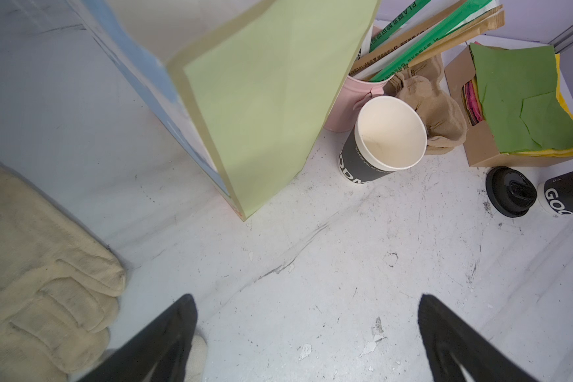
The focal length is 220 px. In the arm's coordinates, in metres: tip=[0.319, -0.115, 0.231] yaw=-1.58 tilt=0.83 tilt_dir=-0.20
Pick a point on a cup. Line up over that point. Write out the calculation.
Cup: pixel (387, 141)
Going straight down, the gripper lands at: (275, 281)
Error right in the picture ≈ 0.149 m
Error up in the picture ≈ 0.177 m
Picture right, in the arm's axes = (cos(yaw), sin(yaw)) = (cos(-1.58), sin(-1.58)) = (-0.009, -1.000)
Picture up, in the arm's axes = (-sin(yaw), cos(yaw)) = (1.000, -0.009)
Move = error right · picture right + error up · picture up = 0.149 · (-0.009, -1.000) + 0.177 · (1.000, -0.009) = (0.176, -0.151) m
Target = tip + move = (0.319, -0.115) + (0.176, -0.151) = (0.495, -0.266) m
Length of the move = √(0.176² + (-0.151)²) = 0.232 m
Lined up before moving (within 0.02 m)? 0.232 ≥ 0.02, so no
